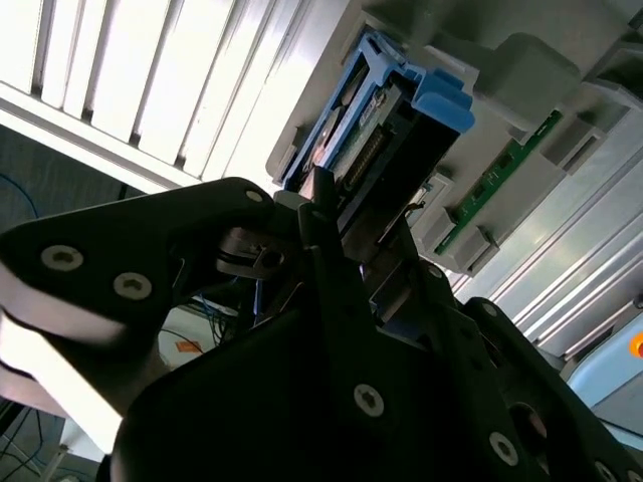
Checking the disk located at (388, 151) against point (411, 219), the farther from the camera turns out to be point (411, 219).
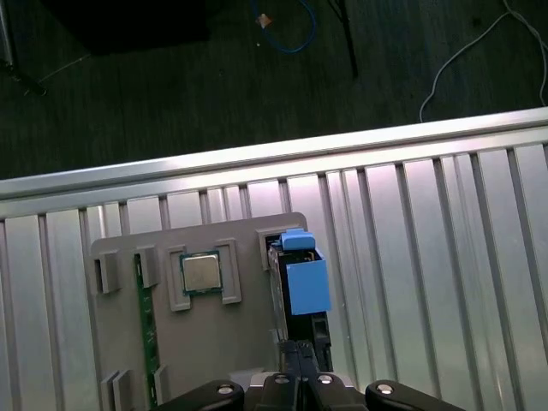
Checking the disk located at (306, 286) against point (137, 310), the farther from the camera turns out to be point (137, 310).
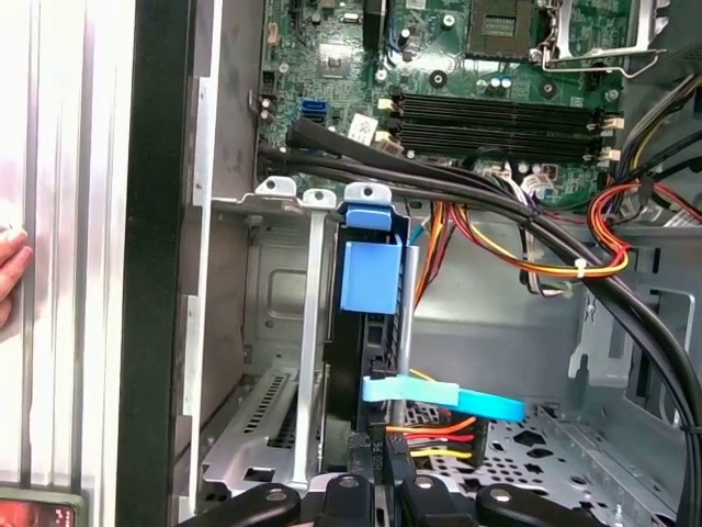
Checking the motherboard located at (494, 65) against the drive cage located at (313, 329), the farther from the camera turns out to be the motherboard.
